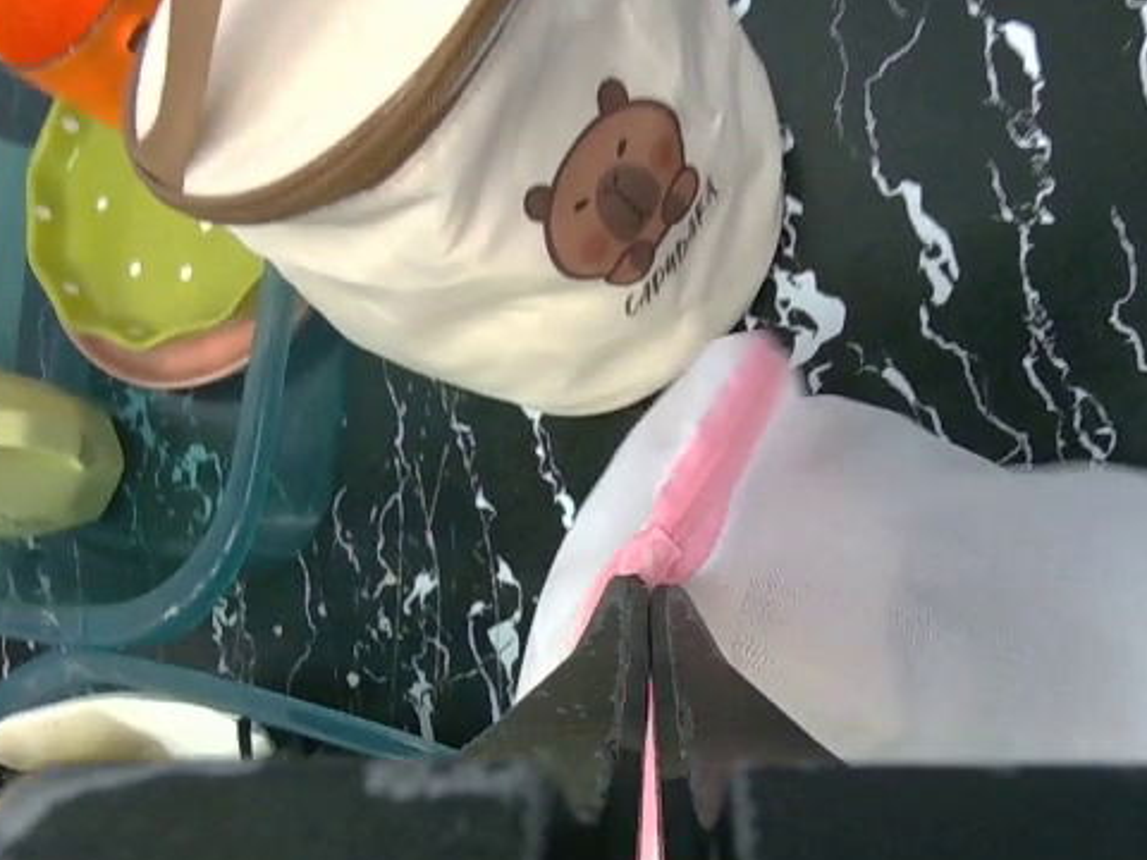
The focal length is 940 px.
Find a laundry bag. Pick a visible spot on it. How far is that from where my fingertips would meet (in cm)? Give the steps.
Where the fingertips would meet: at (650, 605), depth ≈ 14.9 cm
Laundry bag: at (486, 120), depth ≈ 24.9 cm
Ahead = object depth − fingertip depth = 24.9 − 14.9 = 10.0 cm
Right of the fingertips ≈ -4.5 cm
Down from the fingertips ≈ -11.6 cm
Total distance = √(ahead² + right² + down²) = √(10.0² + (-4.5)² + (-11.6)²) = 16.0 cm
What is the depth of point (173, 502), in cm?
47.5
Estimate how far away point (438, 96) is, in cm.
22.7
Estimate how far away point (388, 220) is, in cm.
26.6
